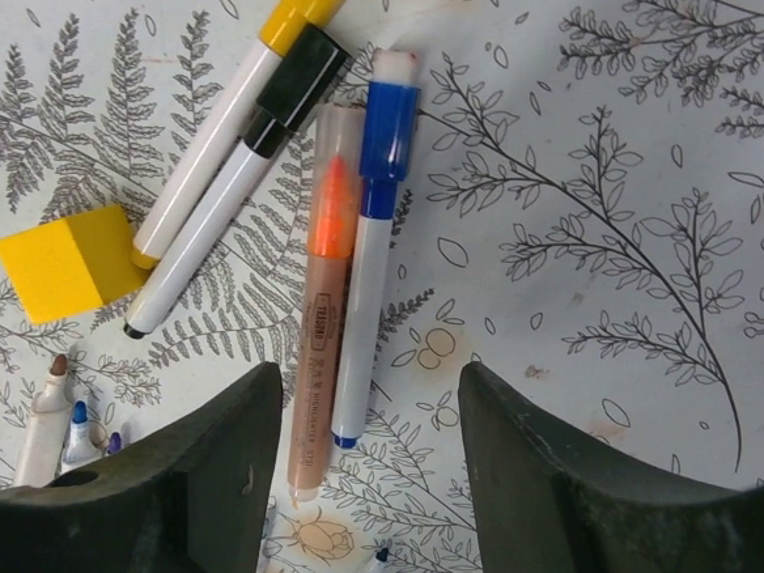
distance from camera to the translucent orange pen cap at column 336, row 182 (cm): 14.5
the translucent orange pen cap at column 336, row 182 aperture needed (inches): 0.5
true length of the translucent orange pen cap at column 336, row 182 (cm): 3.8
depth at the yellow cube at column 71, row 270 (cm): 14.9
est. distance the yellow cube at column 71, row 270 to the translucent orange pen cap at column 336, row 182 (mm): 74
